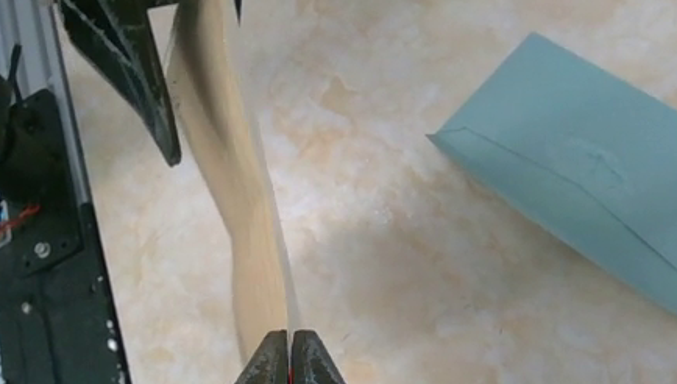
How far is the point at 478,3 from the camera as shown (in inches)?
22.37

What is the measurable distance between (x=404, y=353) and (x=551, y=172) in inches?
6.49

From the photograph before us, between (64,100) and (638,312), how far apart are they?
1.823 feet

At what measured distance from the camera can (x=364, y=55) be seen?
0.584 metres

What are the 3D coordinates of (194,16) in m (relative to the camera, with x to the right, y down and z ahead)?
(-0.058, -0.070, 0.274)

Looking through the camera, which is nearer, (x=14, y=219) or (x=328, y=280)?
(x=328, y=280)

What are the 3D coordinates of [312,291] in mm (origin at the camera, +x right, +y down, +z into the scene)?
(-20, 75, 508)

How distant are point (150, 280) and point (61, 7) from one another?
0.322 metres

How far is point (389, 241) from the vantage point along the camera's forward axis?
1.657 feet

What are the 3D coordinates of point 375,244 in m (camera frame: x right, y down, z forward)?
(0.027, 0.040, 0.507)

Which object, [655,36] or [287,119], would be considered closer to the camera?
[655,36]

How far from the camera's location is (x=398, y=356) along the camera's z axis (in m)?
0.466

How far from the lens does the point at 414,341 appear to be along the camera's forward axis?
46.7 cm

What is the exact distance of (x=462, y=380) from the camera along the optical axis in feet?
1.462

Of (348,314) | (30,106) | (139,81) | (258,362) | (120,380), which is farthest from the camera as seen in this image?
(30,106)

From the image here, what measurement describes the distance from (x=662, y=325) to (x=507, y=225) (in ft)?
0.386

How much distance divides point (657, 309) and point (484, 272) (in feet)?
0.364

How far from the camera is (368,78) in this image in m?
0.573

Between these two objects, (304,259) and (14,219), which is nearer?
(304,259)

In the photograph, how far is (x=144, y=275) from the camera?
562mm

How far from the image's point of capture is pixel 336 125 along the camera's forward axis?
0.564 metres

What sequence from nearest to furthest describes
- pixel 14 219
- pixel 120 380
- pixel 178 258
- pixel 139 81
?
pixel 139 81, pixel 120 380, pixel 178 258, pixel 14 219

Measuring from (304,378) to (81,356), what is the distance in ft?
1.618
